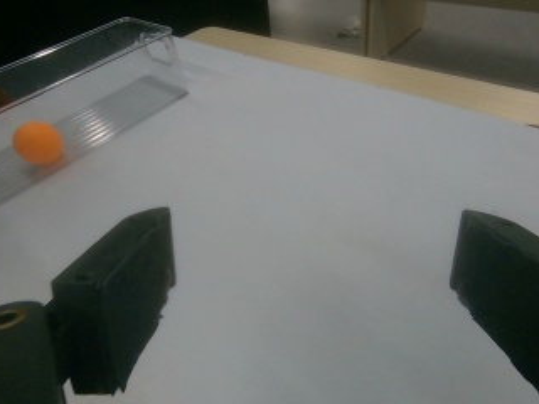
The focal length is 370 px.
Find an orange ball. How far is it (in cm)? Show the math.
Position in the image: (37, 142)
Opposite edges: (38, 122), (38, 164)
Size in pixels = 164 - 122 = 42 px
Physical size ≈ 4.0 cm
Depth = focal length × physical size / size in pixels = 370 × 4.0 / 42 = 35.2 cm
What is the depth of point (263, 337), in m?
0.209
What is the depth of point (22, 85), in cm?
38.2
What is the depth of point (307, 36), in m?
2.249
